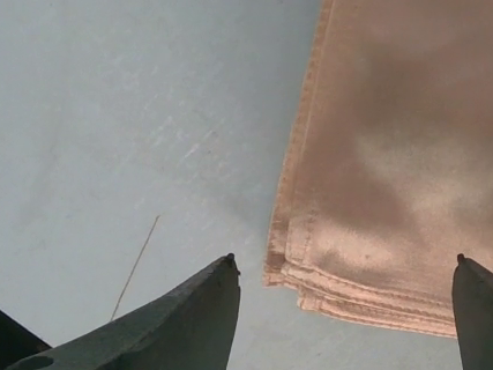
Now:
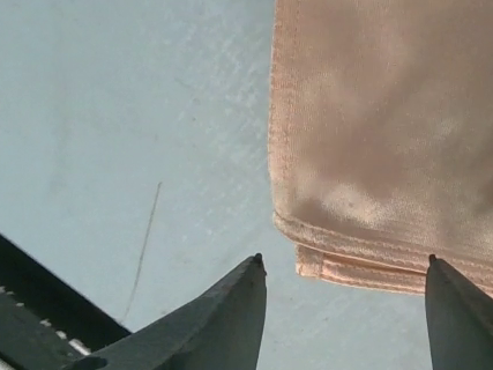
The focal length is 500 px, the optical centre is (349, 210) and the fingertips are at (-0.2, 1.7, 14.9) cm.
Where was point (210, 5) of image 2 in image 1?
[245, 42]
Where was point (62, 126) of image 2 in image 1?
[51, 151]
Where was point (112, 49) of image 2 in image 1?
[128, 74]
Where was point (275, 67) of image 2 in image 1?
[302, 107]
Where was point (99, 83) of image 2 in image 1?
[106, 109]
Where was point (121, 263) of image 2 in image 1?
[96, 300]
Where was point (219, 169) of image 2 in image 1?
[228, 203]
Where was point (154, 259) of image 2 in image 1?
[135, 296]
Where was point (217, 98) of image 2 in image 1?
[237, 133]
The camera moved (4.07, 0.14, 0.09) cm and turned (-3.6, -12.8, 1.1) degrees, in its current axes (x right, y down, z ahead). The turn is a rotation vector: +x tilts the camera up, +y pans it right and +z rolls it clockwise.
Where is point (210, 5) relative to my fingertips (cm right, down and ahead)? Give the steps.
Match in image 1: (245, 42)
Lens distortion: small
Corrected for the turn = (245, 42) rotated by (3.6, 12.8, -1.1) degrees = (354, 11)
Shift in x = 354 − 210 = 144 px
Pixels from centre = 354 − 349 = 5 px
Depth = (focal length × move right − pixels from centre × move ahead) / shift = (500 × 4.07 − 5 × 0.09) / 144 = (2035 − 0.45) / 144 = 2034.55 / 144 = 14.1 cm
Right of the camera = (x − centre x) × depth / focal length = (210 − 349) × 14.1 / 500 = -3.9 cm
Down from the camera = (y − centre y) × depth / focal length = (5 − 210) × 14.1 / 500 = -5.8 cm
Offset = (right, down, depth) − fingertips = (-3.9, -5.8, 14.1) − (-0.2, 1.7, 14.9) = (-3.7, -7.5, -0.8) cm
Would the fingertips close on that exact spot? no
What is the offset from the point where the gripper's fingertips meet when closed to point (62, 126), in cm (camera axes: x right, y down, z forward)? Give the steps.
Match in image 1: (51, 151)
Lens distortion: small
Corrected for the turn = (51, 151) rotated by (3.6, 12.8, -1.1) degrees = (184, 130)
Shift in x = 184 − 62 = 122 px
Pixels from centre = 184 − 349 = -165 px
Depth = (focal length × move right − pixels from centre × move ahead) / shift = (500 × 4.07 − (-165) × 0.09) / 122 = (2035 − (-14.85)) / 122 = 2049.85 / 122 = 16.8 cm
Right of the camera = (x − centre x) × depth / focal length = (62 − 349) × 16.8 / 500 = -9.6 cm
Down from the camera = (y − centre y) × depth / focal length = (126 − 210) × 16.8 / 500 = -2.8 cm
Offset = (right, down, depth) − fingertips = (-9.6, -2.8, 16.8) − (-0.2, 1.7, 14.9) = (-9.4, -4.5, 1.9) cm
Would the fingertips close on that exact spot? no
